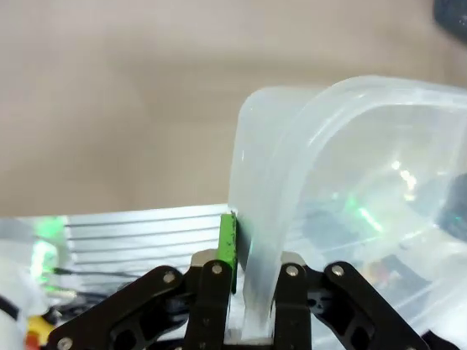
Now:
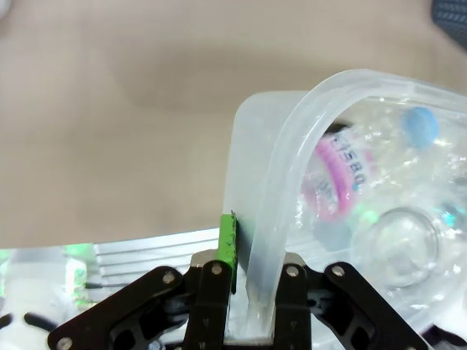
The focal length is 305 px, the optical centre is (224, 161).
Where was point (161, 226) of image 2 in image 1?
[128, 205]
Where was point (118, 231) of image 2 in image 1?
[81, 207]
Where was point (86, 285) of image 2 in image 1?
[57, 271]
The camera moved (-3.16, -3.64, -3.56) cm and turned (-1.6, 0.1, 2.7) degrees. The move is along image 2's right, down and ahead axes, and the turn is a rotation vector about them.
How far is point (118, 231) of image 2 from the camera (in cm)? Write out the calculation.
Same point in image 1: (81, 207)
Lens distortion: too large to triangulate
Estimated depth ≈ 37.3 cm
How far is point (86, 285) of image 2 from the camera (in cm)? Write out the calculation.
Same point in image 1: (57, 271)
Lens distortion: too large to triangulate
Estimated depth ≈ 51.8 cm
